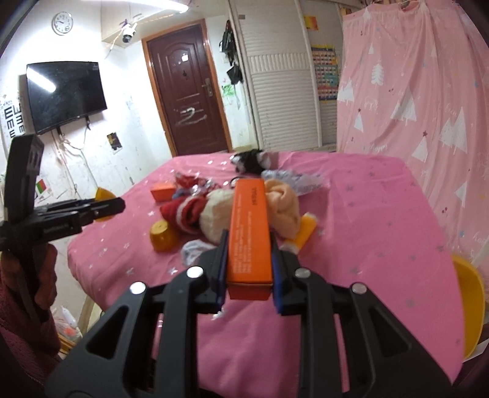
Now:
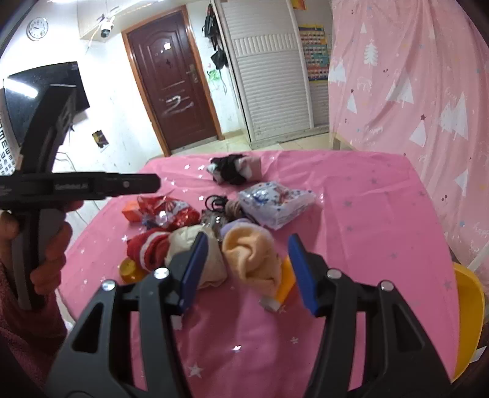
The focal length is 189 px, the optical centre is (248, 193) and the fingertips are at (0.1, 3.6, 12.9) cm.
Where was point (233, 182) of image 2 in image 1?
[254, 172]
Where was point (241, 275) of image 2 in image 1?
[274, 210]
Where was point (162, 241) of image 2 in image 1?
[200, 200]
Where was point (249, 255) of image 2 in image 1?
[281, 195]
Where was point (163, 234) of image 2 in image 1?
[199, 197]
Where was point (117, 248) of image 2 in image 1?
[144, 220]
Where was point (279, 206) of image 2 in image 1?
[297, 178]
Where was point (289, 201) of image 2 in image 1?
[305, 176]
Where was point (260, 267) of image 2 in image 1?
[288, 208]
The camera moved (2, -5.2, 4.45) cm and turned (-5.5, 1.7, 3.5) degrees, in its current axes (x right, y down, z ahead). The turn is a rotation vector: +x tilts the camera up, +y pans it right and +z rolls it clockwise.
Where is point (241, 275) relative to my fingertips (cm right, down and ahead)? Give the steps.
Same point in image 1: (274, 210)
Lens distortion: small
Corrected for the turn = (274, 210) rotated by (5.5, -1.7, -3.5) degrees = (269, 190)
Parallax in y = 190 - 275 = -85 px
Pixels from centre = 190 - 193 = -3 px
Depth = (focal length · move down - pixels from centre · move ahead) / parallax = (189 · (-5.2) - (-3) · 4.45) / (-85) = (-982.8 - (-13.35)) / (-85) = -969.45 / (-85) = 11.4 cm
Right of the camera ≈ -0.4 cm
Down from the camera ≈ 5.3 cm
Offset = (right, down, depth) - fingertips = (-0.4, 5.3, 11.4) - (0.1, 3.6, 12.9) = (-0.5, 1.7, -1.5) cm
Would closing now pinch that exact spot? maybe
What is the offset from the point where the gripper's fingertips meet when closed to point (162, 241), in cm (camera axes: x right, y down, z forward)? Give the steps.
Same point in image 1: (200, 200)
Lens distortion: too large to triangulate
Depth by eye ≈ 15.8 cm
Right of the camera ≈ -7.9 cm
Down from the camera ≈ 4.5 cm
Offset = (right, down, depth) - fingertips = (-7.9, 4.5, 15.8) - (0.1, 3.6, 12.9) = (-8.0, 0.9, 2.9) cm
Would closing now pinch that exact spot? no
